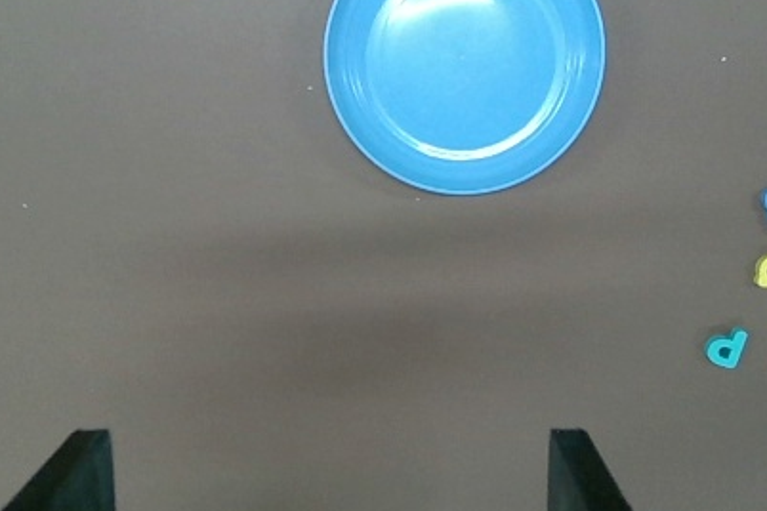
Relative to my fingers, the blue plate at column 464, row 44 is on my right.
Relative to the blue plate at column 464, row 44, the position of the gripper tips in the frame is lower.
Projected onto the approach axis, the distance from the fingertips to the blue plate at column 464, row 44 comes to 38.3 cm.
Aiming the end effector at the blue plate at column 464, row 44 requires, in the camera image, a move up.
